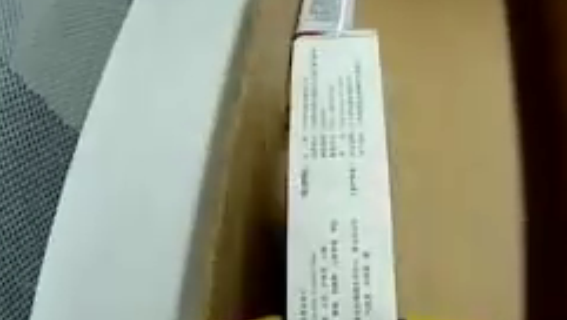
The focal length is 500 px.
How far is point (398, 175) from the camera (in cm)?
23.8
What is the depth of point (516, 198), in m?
0.232
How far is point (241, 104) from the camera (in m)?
0.162
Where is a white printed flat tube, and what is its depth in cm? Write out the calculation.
Pixel: (342, 255)
Opposite edges: (287, 236), (393, 238)
Apparent span = √((393 - 287)² + (238 - 236)²) = 106 px
Physical span ≈ 2.7 cm
Distance from the camera = focal length × physical span / apparent span = 500 × 2.7 / 106 = 12.7 cm
